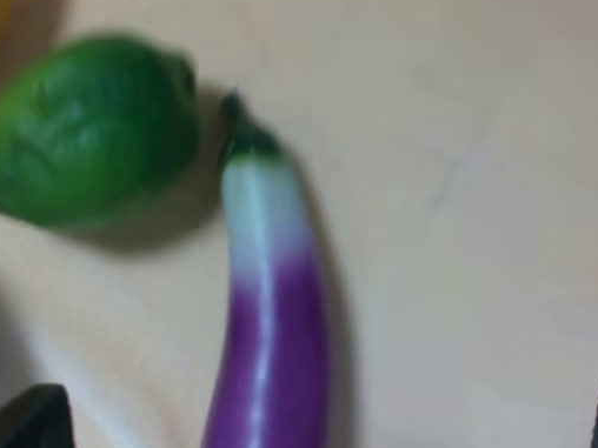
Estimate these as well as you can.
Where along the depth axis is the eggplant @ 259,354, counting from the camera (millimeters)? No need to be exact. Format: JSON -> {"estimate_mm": 247}
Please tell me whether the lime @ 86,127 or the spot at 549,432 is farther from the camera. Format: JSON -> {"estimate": "spot at 549,432"}
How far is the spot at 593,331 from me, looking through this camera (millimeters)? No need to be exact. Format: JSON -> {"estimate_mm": 298}
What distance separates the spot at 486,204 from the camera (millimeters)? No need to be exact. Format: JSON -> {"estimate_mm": 297}
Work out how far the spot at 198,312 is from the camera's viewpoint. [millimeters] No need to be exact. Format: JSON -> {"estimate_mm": 296}
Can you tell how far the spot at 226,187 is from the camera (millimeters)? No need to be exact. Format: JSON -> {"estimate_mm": 269}
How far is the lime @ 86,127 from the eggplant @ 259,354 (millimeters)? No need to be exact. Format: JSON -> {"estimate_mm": 95}
